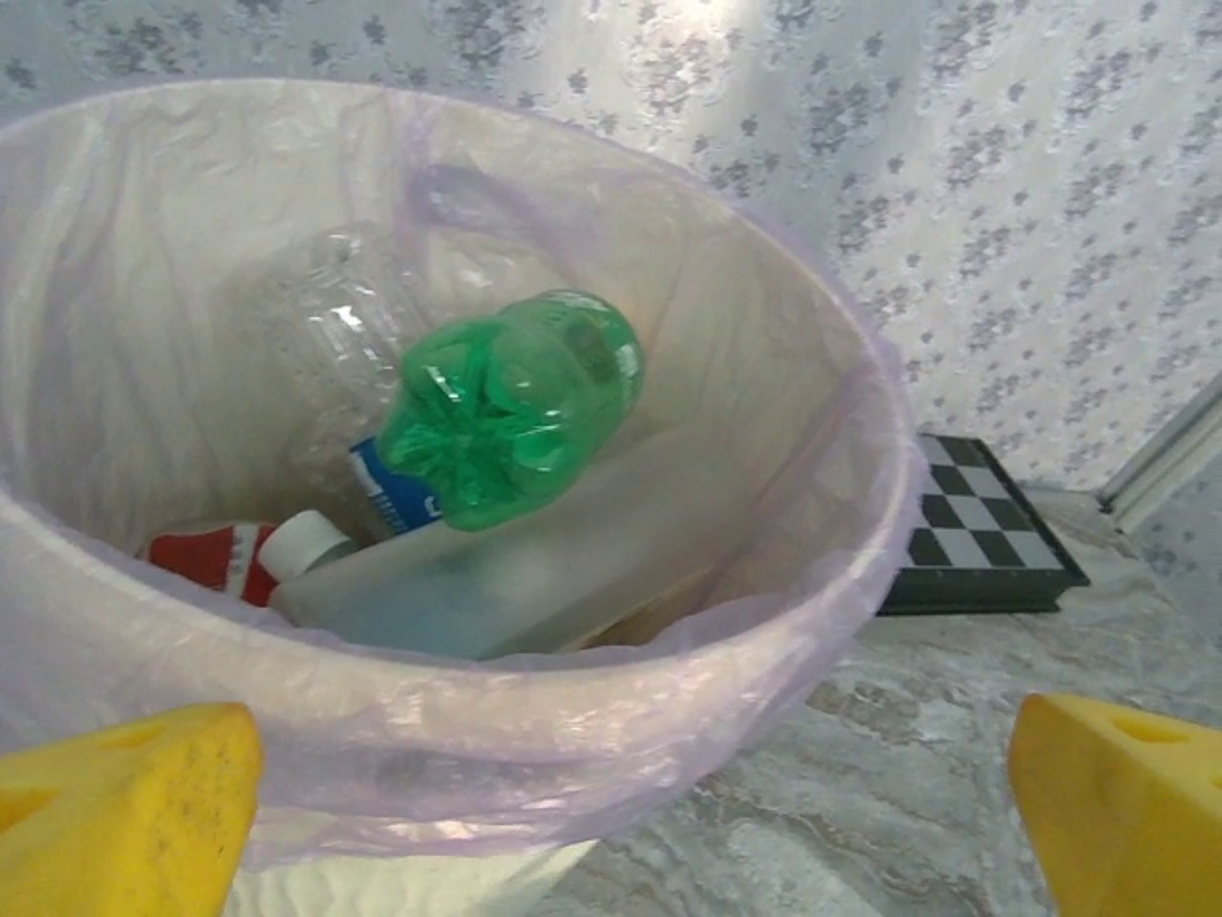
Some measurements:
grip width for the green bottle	2.4 in
